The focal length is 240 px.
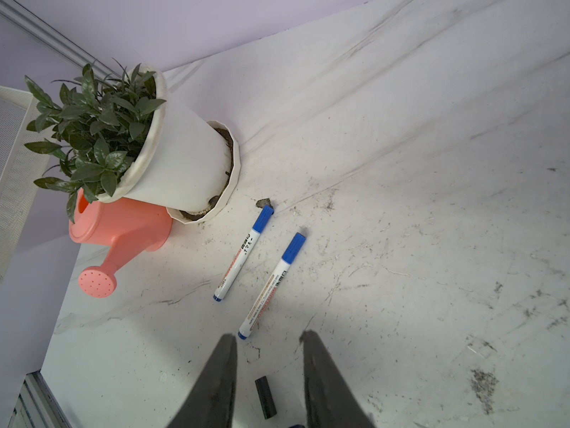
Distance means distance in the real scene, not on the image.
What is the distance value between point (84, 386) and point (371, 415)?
51.3cm

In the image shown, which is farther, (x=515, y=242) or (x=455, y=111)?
(x=455, y=111)

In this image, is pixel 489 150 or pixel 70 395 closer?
pixel 489 150

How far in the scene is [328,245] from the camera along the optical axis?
27.4 centimetres

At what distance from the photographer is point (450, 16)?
0.266 metres

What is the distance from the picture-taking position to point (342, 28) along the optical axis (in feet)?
1.071

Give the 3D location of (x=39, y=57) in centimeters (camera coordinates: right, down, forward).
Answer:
(-54.7, -32.4, 48.2)

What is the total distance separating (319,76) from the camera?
12.94 inches

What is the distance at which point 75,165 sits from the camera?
22.0 cm

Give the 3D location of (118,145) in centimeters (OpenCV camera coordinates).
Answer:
(-18.3, -7.0, 24.7)

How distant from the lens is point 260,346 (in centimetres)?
28.5

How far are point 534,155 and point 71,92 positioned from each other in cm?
43.0

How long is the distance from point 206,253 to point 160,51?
426mm

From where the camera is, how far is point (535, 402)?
185 millimetres

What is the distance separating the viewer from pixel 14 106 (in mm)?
429

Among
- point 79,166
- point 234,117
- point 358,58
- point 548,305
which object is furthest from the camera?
point 234,117

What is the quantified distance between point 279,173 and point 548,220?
251 millimetres

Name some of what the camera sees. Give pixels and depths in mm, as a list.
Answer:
- black cap (266, 396): 259 mm
- capped pens (243, 256): 309 mm
